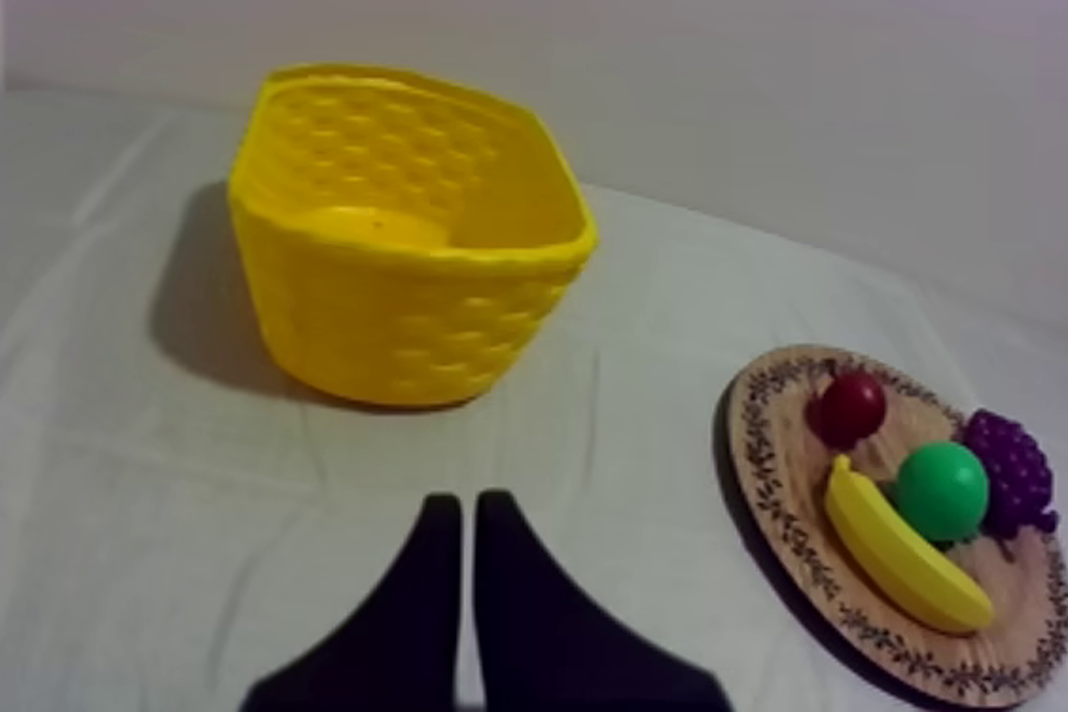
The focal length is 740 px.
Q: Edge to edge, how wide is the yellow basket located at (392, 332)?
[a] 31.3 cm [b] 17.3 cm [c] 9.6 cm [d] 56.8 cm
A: [b] 17.3 cm
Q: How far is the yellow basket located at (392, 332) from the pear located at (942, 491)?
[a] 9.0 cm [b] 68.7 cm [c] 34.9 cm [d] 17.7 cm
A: [c] 34.9 cm
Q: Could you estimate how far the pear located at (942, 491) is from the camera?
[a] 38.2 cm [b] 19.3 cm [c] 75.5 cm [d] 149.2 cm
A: [a] 38.2 cm
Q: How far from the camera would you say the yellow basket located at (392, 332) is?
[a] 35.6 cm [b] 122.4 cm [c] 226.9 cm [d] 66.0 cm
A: [a] 35.6 cm
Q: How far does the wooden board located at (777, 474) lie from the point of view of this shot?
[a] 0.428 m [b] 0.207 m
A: [a] 0.428 m
